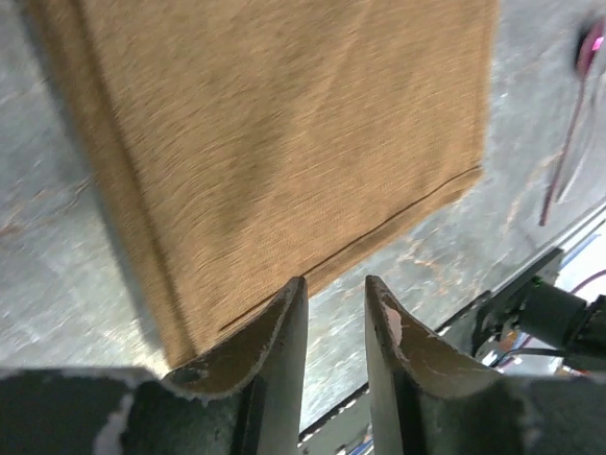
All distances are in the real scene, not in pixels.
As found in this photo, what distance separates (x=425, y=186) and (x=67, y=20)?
21.1 centimetres

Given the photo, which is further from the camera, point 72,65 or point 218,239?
point 218,239

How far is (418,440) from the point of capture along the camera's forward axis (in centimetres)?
5.1

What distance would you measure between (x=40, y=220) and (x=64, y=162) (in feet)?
0.07

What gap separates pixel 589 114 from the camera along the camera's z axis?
17.91 inches

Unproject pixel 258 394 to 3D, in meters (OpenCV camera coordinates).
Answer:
(-0.006, 0.023, 0.062)

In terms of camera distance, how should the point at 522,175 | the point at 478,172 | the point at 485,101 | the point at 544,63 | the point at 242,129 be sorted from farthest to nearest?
the point at 522,175 > the point at 544,63 > the point at 478,172 > the point at 485,101 > the point at 242,129

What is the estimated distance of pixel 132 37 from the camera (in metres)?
0.15

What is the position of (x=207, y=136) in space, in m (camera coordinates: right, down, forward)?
(-0.036, -0.035, 0.174)

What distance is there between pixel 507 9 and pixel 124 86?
9.87 inches

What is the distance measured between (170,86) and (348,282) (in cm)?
15.8

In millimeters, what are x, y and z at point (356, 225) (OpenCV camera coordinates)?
(30, -1, 251)

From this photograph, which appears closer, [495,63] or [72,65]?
[72,65]

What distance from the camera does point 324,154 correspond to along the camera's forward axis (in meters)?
0.22

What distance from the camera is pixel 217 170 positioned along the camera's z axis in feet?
0.60

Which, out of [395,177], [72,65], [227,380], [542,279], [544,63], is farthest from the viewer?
[542,279]

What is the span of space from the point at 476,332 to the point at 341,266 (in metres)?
0.26

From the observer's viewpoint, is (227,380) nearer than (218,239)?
Yes

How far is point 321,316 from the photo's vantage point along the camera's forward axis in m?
0.27

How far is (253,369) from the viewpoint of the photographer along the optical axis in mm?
77

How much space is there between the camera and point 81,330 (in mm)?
171

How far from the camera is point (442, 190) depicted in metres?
0.30

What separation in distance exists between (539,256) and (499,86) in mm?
288
